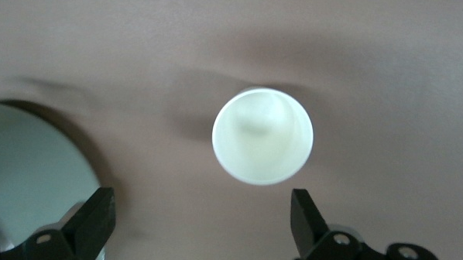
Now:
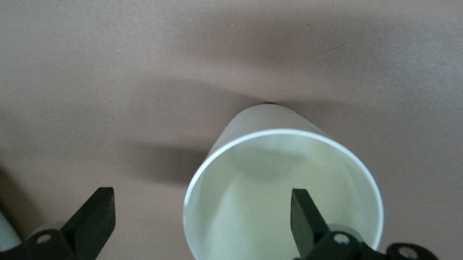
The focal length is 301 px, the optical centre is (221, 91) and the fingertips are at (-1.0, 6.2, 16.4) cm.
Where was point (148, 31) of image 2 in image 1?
[184, 40]
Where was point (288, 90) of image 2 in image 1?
[270, 78]
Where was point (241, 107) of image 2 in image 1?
[241, 88]
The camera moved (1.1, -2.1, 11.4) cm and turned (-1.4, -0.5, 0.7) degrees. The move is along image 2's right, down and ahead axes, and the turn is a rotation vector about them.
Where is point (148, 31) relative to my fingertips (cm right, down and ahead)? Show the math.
In image 1: (184, 40)
Lens distortion: small
Corrected for the turn = (184, 40) rotated by (1.4, 0.5, -0.7) degrees = (186, 33)
Shift in x = 186 - 148 = 38 px
Pixels from centre = 186 - 221 = -35 px
Depth = (focal length × move right - pixels from centre × move ahead) / shift = (301 × 1.1 - (-35) × 11.4) / 38 = (331.1 - (-399)) / 38 = 730.1 / 38 = 19.2 cm
Right of the camera = (x - centre x) × depth / focal length = (148 - 221) × 19.2 / 301 = -4.7 cm
Down from the camera = (y - centre y) × depth / focal length = (31 - 91) × 19.2 / 301 = -3.8 cm
Offset = (right, down, depth) - fingertips = (-4.7, -3.8, 19.2) - (-1.0, 6.2, 16.4) = (-3.7, -10.0, 2.8) cm
If I closed now, would that point be between the fingertips? no
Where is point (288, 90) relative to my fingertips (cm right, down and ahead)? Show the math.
In image 1: (270, 78)
Lens distortion: small
Corrected for the turn = (270, 78) rotated by (1.4, 0.5, -0.7) degrees = (273, 70)
Shift in y = 70 - 90 = -20 px
Pixels from centre = 70 - 91 = -21 px
Depth = (focal length × move down - pixels from centre × move ahead) / shift = (301 × (-2.1) - (-21) × 11.4) / (-20) = (-632.1 - (-239.4)) / (-20) = -392.7 / (-20) = 19.6 cm
Right of the camera = (x - centre x) × depth / focal length = (288 - 221) × 19.6 / 301 = 4.4 cm
Down from the camera = (y - centre y) × depth / focal length = (90 - 91) × 19.6 / 301 = -0.1 cm
Offset = (right, down, depth) - fingertips = (4.4, -0.1, 19.6) - (-1.0, 6.2, 16.4) = (5.4, -6.3, 3.2) cm
If I closed now, would that point be between the fingertips? no
